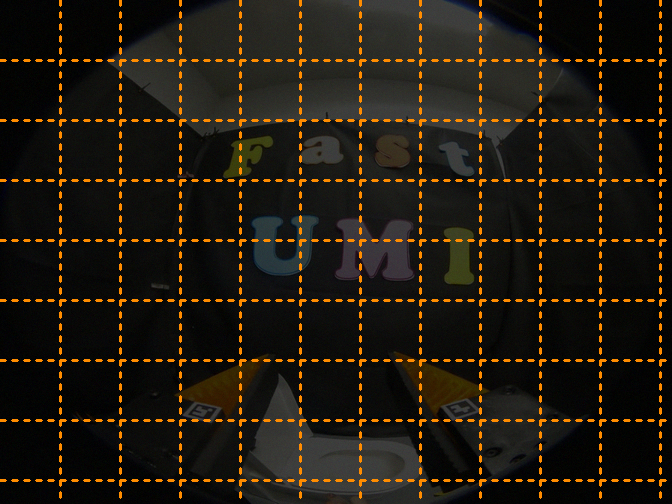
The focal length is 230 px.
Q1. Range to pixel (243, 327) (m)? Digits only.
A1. 0.934

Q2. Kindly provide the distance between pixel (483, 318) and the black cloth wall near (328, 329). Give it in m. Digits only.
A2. 0.759

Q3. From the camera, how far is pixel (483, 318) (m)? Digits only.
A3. 0.888

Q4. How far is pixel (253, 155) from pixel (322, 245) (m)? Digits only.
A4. 0.760

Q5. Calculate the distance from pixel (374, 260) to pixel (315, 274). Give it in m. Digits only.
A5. 0.264

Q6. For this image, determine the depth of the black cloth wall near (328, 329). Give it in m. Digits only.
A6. 0.916

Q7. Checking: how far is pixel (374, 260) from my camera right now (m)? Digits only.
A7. 0.968

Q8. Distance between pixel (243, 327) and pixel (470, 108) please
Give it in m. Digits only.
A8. 2.500

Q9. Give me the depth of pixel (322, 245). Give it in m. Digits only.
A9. 0.995

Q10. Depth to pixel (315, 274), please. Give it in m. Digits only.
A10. 0.966

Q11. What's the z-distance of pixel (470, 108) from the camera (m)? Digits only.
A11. 1.293

